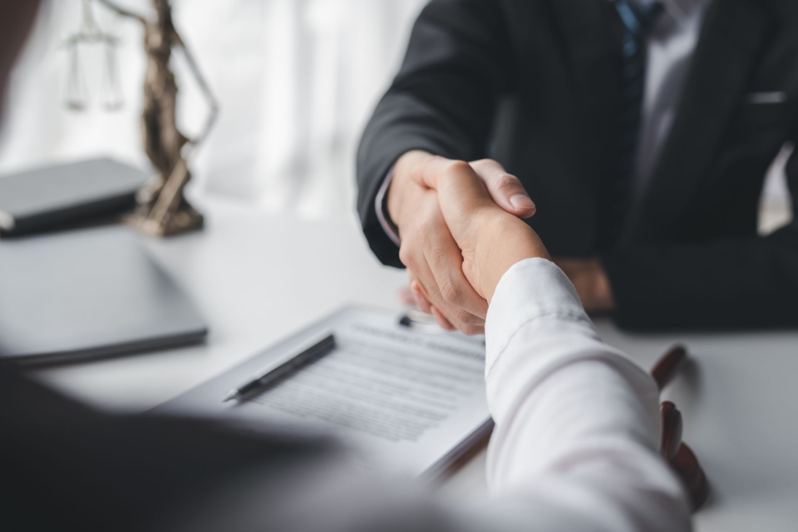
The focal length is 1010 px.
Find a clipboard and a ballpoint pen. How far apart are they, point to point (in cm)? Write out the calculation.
Clipboard: pixel (365, 392), depth ≈ 88.7 cm
Ballpoint pen: pixel (282, 368), depth ≈ 91.6 cm
Offset in the image plane ≈ 7.9 cm
Depth offset = 91.6 - 88.7 = 2.9 cm
Total distance = √(offset in the image plane² + depth offset²) = √(7.9² + 2.9²) = 8.4 cm
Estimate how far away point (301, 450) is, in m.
0.510
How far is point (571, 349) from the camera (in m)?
0.576
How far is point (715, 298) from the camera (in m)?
1.058
